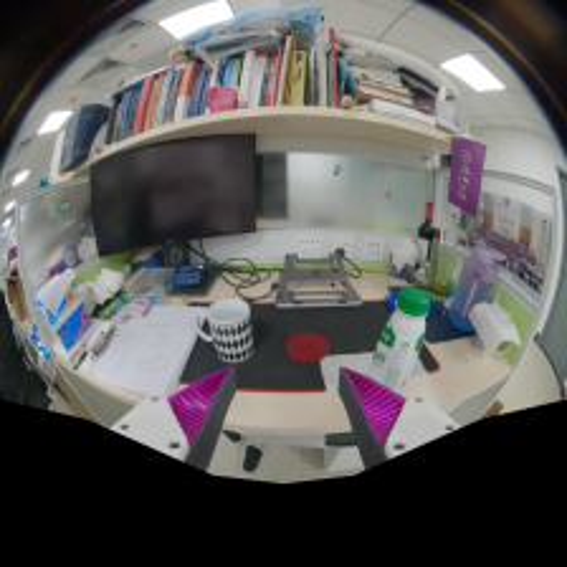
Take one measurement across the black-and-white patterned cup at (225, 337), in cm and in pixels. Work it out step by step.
Real size ≈ 11.6 cm
Edges: (225, 299), (225, 360)
Apparent size = 360 - 299 = 61 px
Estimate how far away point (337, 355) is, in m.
0.410
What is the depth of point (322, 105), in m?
0.401
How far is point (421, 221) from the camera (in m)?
0.725
